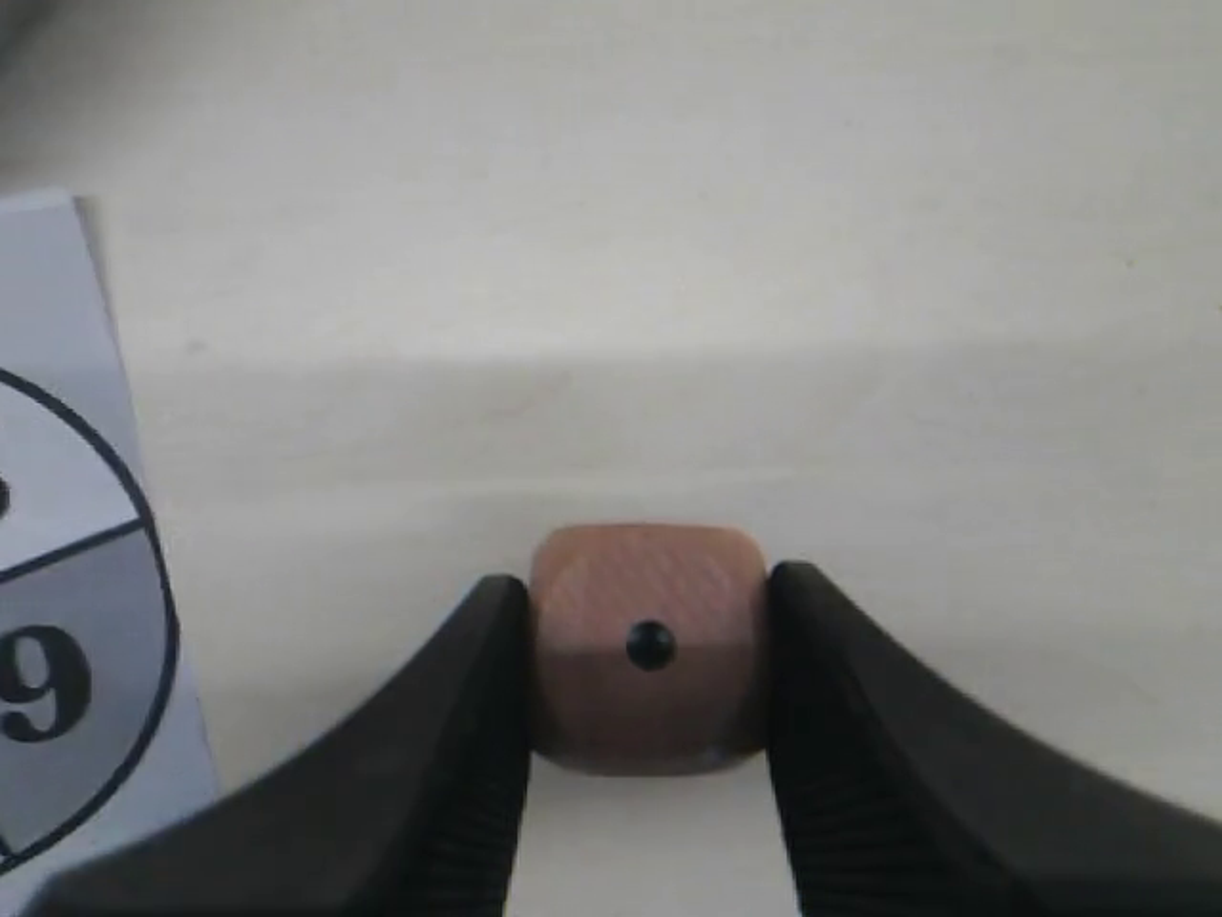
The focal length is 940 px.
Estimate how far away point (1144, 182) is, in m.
0.208
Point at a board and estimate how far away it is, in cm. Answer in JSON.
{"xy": [67, 631], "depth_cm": 18.3}
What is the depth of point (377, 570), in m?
0.190
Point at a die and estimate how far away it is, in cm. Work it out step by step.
Pixel: (650, 608)
Edge pixels: (648, 524), (648, 774)
Size in the image = 774 - 524 = 250 px
Actual size ~ 2.9 cm
Distance = focal length * actual size / size in the image = 940 * 2.9 / 250 = 10.9 cm
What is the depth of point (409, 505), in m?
0.190
